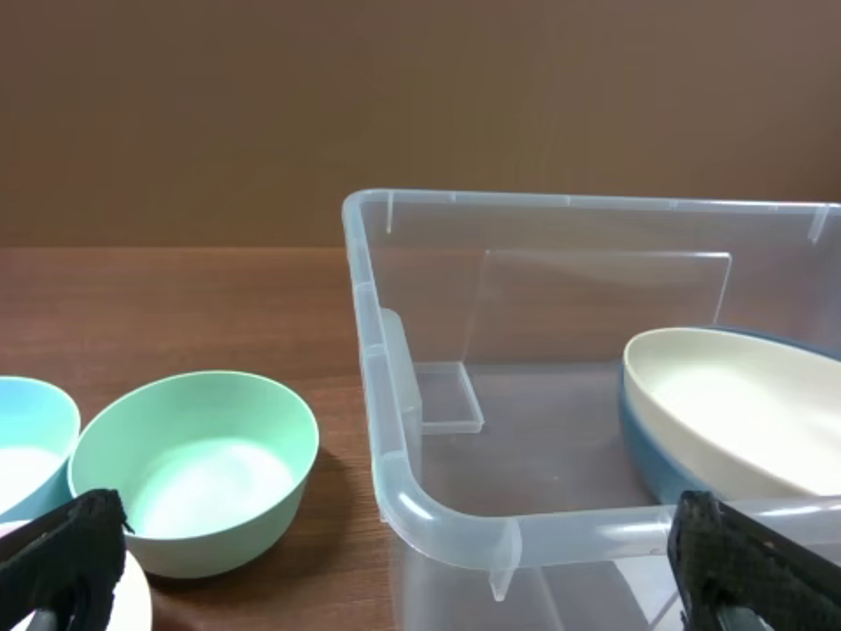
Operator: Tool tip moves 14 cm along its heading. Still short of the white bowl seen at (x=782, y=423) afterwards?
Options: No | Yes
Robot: Yes
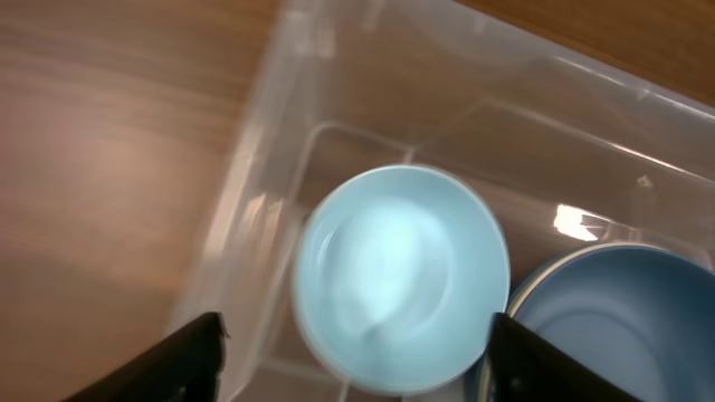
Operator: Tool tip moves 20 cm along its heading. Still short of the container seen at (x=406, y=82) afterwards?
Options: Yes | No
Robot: No
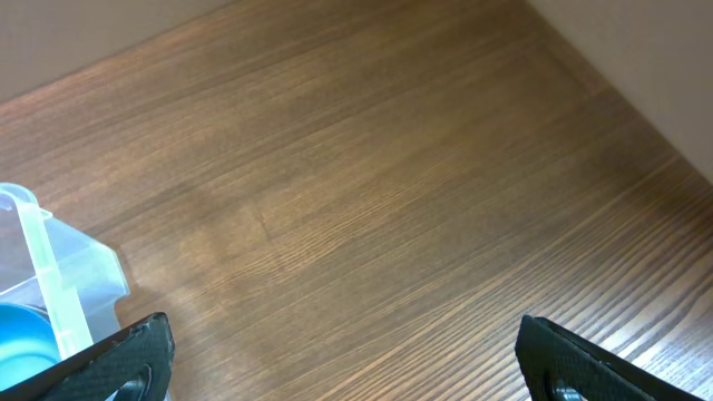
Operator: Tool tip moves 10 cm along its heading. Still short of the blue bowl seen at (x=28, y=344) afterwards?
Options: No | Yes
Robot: Yes
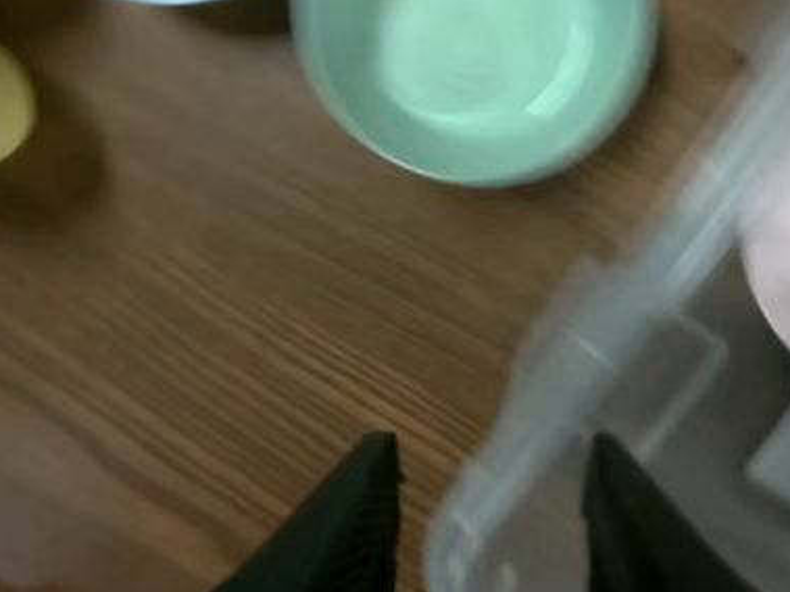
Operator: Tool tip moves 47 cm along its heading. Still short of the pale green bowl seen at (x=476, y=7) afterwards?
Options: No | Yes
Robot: No
